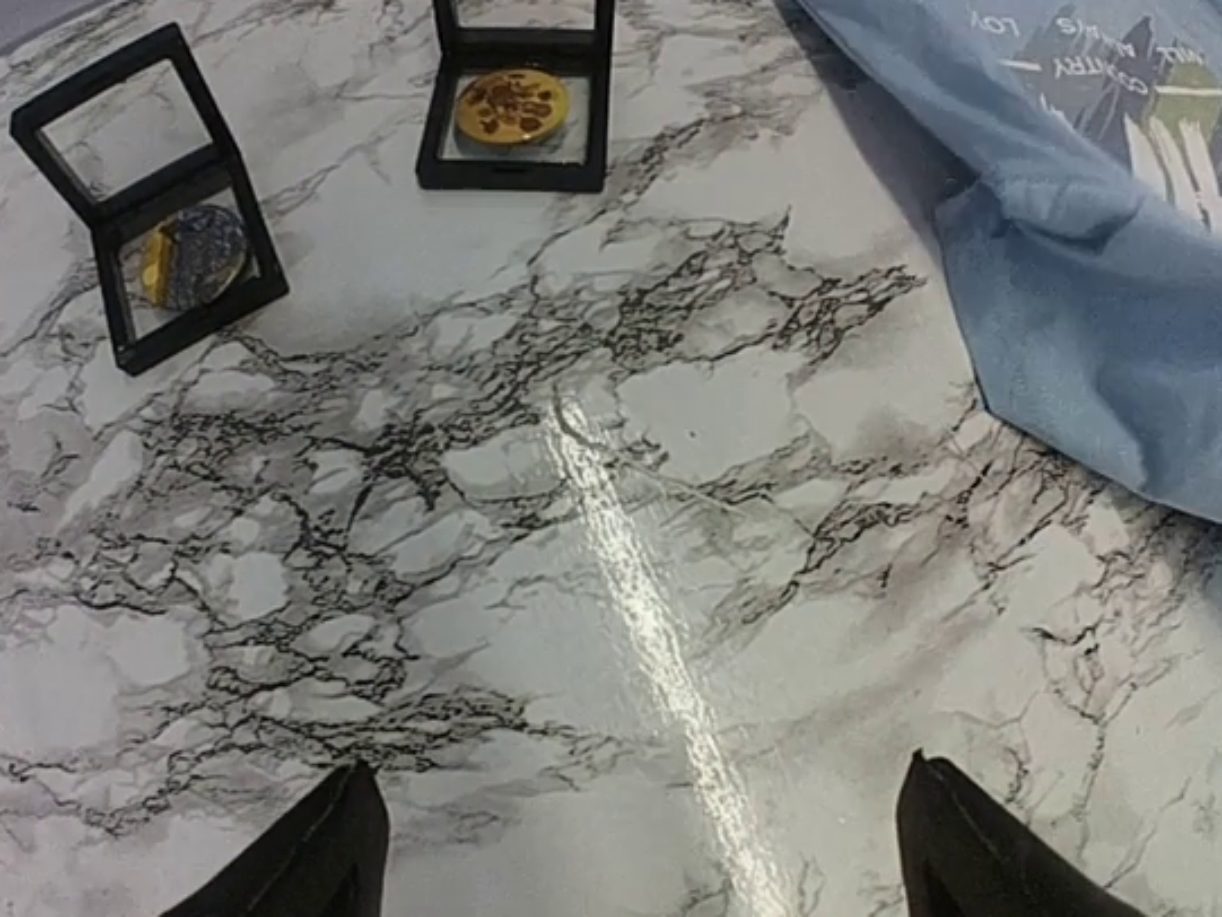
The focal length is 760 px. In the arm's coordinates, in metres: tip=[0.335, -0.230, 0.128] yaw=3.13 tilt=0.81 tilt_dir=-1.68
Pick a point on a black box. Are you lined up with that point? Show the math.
Black box: at (563, 50)
Going straight down, the gripper lands at: (604, 753)
Offset right in the picture ~ -0.017 m
Offset up in the picture ~ 0.257 m
Picture right, in the arm's axes = (cos(yaw), sin(yaw)) = (cos(3.13), sin(3.13)) = (-1.000, 0.012)
Picture up, in the arm's axes = (-sin(yaw), cos(yaw)) = (-0.012, -1.000)
Move = offset right * picture right + offset up * picture up = -0.017 * (-1.000, 0.012) + 0.257 * (-0.012, -1.000) = (0.014, -0.257) m
New position = tip + move = (0.335, -0.230) + (0.014, -0.257) = (0.349, -0.487) m
Length of the move = sqrt(0.014**2 + (-0.257)**2) = 0.257 m
Lined up (within 0.02 m)? 0.257 >= 0.02, so no
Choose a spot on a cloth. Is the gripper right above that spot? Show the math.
Cloth: at (1141, 251)
Going straight down, the gripper lands at: (604, 753)
Offset right in the picture ~ 0.189 m
Offset up in the picture ~ 0.150 m
Picture right, in the arm's axes = (cos(yaw), sin(yaw)) = (cos(3.13), sin(3.13)) = (-1.000, 0.012)
Picture up, in the arm's axes = (-sin(yaw), cos(yaw)) = (-0.012, -1.000)
Move = offset right * picture right + offset up * picture up = 0.189 * (-1.000, 0.012) + 0.150 * (-0.012, -1.000) = (-0.191, -0.148) m
New position = tip + move = (0.335, -0.230) + (-0.191, -0.148) = (0.144, -0.378) m
Length of the move = sqrt((-0.191)**2 + (-0.148)**2) = 0.242 m
Lined up (within 0.02 m)? 0.242 >= 0.02, so no
